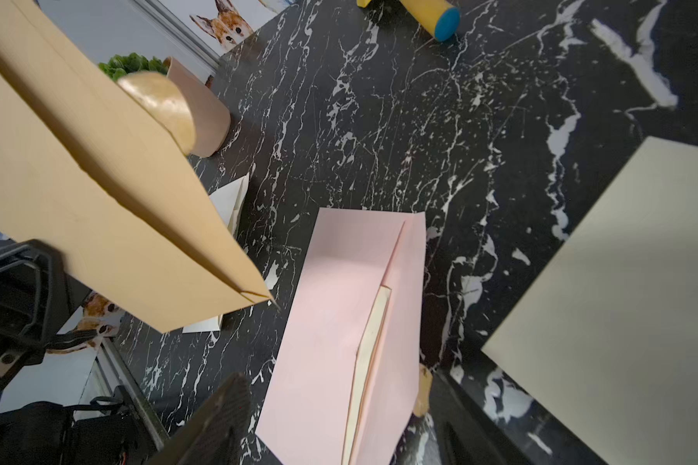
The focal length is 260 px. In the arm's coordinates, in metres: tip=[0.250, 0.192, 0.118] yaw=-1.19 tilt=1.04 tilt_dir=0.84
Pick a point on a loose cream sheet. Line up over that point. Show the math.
Loose cream sheet: at (622, 302)
Going straight down, the gripper lands at: (437, 374)
Gap right in the picture ≈ 0.100 m
Gap up in the picture ≈ 0.033 m
Picture right, in the arm's axes = (cos(yaw), sin(yaw)) = (cos(-1.19), sin(-1.19)) = (0.372, -0.928)
Picture up, in the arm's axes = (-sin(yaw), cos(yaw)) = (0.928, 0.372)
Move = gap right × picture right + gap up × picture up = 0.100 × (0.372, -0.928) + 0.033 × (0.928, 0.372) = (0.068, -0.081) m
New position = tip + move = (0.250, 0.192) + (0.068, -0.081) = (0.318, 0.111) m
Length of the move = √(0.068² + (-0.081)²) = 0.106 m
Lined up to begin with (within 0.02 m)? 0.106 ≥ 0.02, so no
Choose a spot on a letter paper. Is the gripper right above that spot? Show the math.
Letter paper: at (370, 341)
Going straight down, the gripper lands at: (437, 374)
Gap right in the picture ≈ -0.048 m
Gap up in the picture ≈ 0.020 m
Picture right, in the arm's axes = (cos(yaw), sin(yaw)) = (cos(-1.19), sin(-1.19)) = (0.372, -0.928)
Picture up, in the arm's axes = (-sin(yaw), cos(yaw)) = (0.928, 0.372)
Move = gap right × picture right + gap up × picture up = -0.048 × (0.372, -0.928) + 0.020 × (0.928, 0.372) = (0.001, 0.052) m
New position = tip + move = (0.250, 0.192) + (0.001, 0.052) = (0.251, 0.244) m
Length of the move = √(0.001² + 0.052²) = 0.052 m
Lined up (within 0.02 m)? 0.052 ≥ 0.02, so no
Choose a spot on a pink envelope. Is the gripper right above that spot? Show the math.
Pink envelope: at (332, 305)
Going straight down, the gripper lands at: (437, 374)
Gap right in the picture ≈ -0.087 m
Gap up in the picture ≈ 0.050 m
Picture right, in the arm's axes = (cos(yaw), sin(yaw)) = (cos(-1.19), sin(-1.19)) = (0.372, -0.928)
Picture up, in the arm's axes = (-sin(yaw), cos(yaw)) = (0.928, 0.372)
Move = gap right × picture right + gap up × picture up = -0.087 × (0.372, -0.928) + 0.050 × (0.928, 0.372) = (0.014, 0.099) m
New position = tip + move = (0.250, 0.192) + (0.014, 0.099) = (0.264, 0.291) m
Length of the move = √(0.014² + 0.099²) = 0.100 m
Lined up (within 0.02 m)? 0.100 ≥ 0.02, so no
